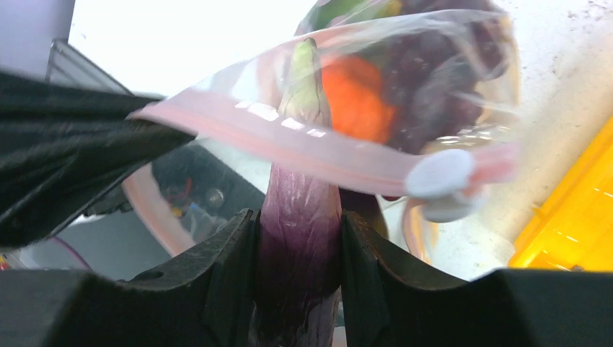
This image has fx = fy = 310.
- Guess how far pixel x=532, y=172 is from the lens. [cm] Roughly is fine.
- I'd say 32 centimeters.
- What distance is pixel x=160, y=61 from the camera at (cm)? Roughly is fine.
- It's 44 centimeters away.
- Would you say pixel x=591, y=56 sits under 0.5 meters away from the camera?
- yep
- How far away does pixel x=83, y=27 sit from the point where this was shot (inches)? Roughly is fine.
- I'd estimate 19 inches.
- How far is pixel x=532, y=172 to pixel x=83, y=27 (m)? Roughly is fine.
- 0.64 meters
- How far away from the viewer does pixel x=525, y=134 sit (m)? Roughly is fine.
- Roughly 0.31 meters.
